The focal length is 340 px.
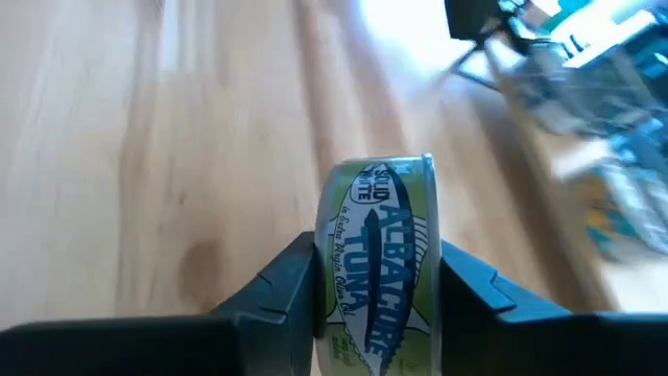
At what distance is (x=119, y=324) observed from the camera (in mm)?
35

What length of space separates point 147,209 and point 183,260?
0.03 meters

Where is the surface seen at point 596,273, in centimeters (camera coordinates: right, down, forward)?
(18.9, 6.2, 24.9)

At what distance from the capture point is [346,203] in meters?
0.09

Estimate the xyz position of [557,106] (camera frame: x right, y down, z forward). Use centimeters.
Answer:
(18.9, -7.3, 29.4)

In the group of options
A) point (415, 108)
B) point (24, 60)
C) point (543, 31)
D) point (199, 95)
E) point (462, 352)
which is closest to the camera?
point (462, 352)

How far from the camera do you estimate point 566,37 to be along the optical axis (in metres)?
0.32

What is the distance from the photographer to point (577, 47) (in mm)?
309

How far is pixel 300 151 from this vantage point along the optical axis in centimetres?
20.0

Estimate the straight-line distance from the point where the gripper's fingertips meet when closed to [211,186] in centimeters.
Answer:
9.1

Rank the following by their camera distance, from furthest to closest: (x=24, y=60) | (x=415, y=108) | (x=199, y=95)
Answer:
(x=415, y=108) > (x=199, y=95) > (x=24, y=60)

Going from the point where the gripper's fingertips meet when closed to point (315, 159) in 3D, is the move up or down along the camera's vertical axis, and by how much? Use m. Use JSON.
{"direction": "up", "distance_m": 0.036}

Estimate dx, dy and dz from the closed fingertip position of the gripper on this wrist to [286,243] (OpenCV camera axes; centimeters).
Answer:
(-3.8, 0.9, 5.9)

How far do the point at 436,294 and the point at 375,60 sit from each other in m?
0.26

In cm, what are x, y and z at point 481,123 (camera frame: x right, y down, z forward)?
(14.7, -6.8, 35.3)

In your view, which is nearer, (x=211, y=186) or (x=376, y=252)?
(x=376, y=252)

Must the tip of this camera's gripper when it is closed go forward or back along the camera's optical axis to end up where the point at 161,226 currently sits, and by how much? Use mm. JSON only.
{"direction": "forward", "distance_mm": 31}

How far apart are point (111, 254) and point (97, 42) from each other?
10.6 centimetres

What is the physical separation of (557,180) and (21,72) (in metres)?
0.34

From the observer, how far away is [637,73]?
288 millimetres

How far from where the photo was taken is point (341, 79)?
0.836 feet

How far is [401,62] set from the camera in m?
0.32

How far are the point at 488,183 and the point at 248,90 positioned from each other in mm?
222

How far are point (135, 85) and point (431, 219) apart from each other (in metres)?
0.15

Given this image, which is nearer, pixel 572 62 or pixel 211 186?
pixel 211 186

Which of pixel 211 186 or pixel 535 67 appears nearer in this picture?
pixel 211 186

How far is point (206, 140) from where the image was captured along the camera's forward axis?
170mm
